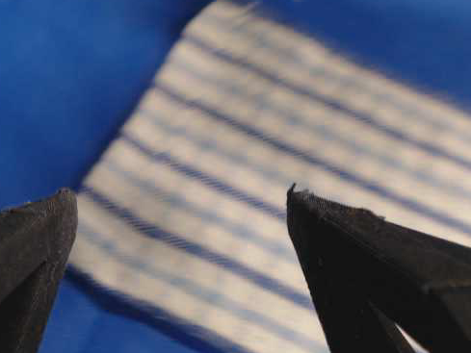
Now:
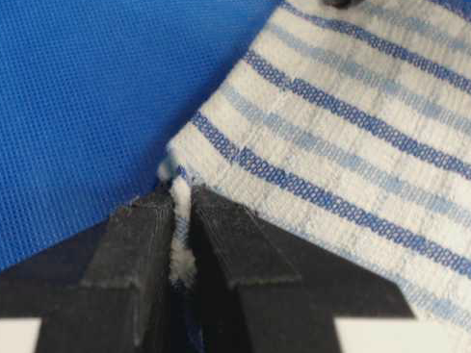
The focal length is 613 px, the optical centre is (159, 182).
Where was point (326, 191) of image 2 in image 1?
[173, 198]
